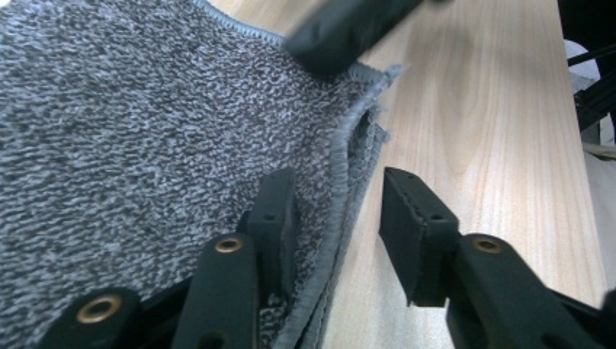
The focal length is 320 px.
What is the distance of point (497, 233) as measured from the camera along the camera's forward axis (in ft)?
0.442

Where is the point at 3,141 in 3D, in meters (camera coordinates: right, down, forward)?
(-0.073, -0.008, 0.075)

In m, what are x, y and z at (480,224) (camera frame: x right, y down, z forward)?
(0.074, 0.021, 0.135)

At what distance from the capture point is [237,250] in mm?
64

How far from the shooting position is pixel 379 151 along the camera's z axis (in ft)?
0.453

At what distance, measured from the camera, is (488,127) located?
16.5cm

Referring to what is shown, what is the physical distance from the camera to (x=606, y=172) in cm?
25.9

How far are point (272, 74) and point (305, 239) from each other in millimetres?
55

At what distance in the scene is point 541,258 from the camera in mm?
133

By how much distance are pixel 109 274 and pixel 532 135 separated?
0.648 ft

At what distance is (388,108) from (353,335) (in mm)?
103

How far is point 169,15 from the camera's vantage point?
111 mm

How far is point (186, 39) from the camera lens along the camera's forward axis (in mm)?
104

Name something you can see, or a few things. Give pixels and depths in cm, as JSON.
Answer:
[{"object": "cloth", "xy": [146, 146], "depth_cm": 8.2}]

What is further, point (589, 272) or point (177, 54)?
point (589, 272)

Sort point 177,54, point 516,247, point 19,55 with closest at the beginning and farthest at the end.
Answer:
point 19,55, point 177,54, point 516,247

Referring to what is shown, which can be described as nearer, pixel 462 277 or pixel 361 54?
pixel 462 277

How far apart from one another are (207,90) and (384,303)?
0.092 m
